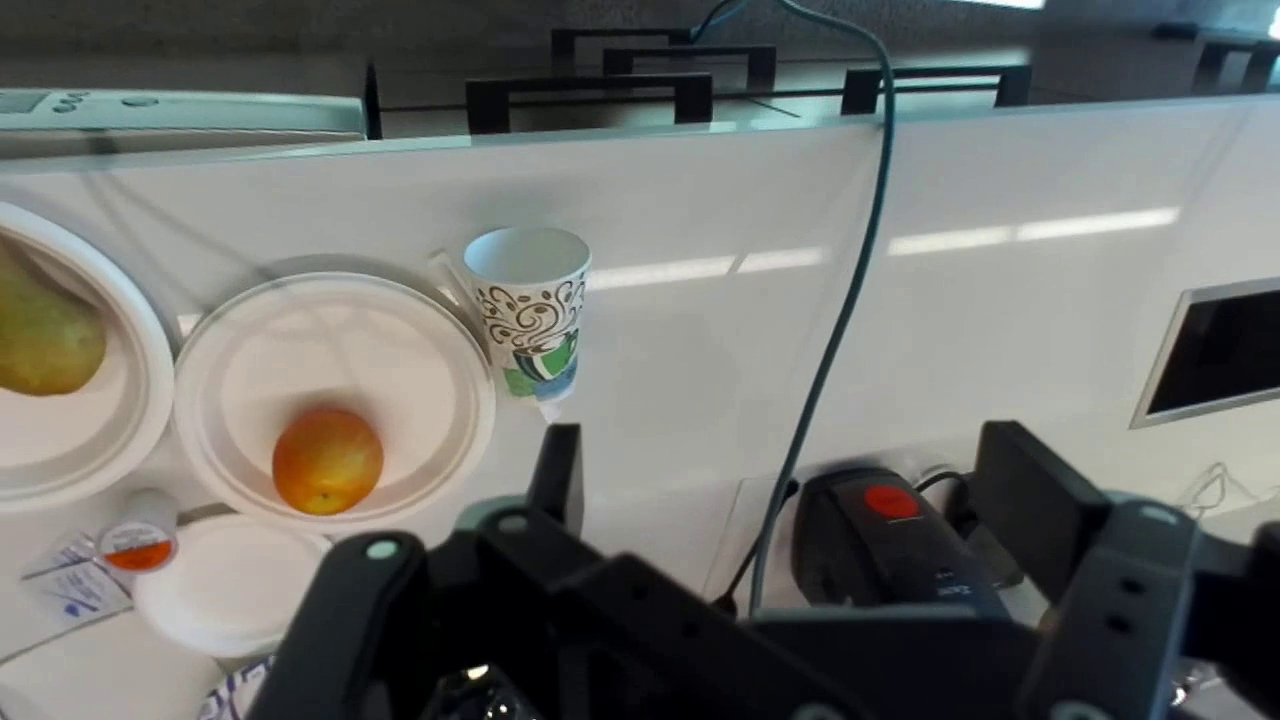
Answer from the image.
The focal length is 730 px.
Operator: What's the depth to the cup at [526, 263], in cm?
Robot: Around 51.5 centimeters.
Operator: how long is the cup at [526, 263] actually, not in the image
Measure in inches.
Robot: About 4.8 inches.
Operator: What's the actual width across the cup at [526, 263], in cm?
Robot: About 7.2 centimeters, judging by the image.
